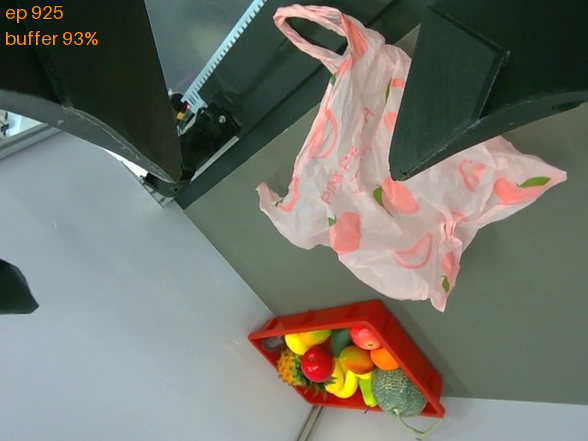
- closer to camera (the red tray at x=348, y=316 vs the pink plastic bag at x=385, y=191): the pink plastic bag
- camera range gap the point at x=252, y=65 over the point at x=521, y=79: 49.3 cm
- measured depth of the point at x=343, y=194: 46.1 cm
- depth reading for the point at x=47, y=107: 7.8 cm
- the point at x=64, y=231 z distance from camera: 78.2 cm
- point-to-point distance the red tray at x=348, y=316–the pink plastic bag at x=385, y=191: 37.9 cm
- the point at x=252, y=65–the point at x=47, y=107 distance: 52.8 cm
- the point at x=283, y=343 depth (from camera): 95.5 cm
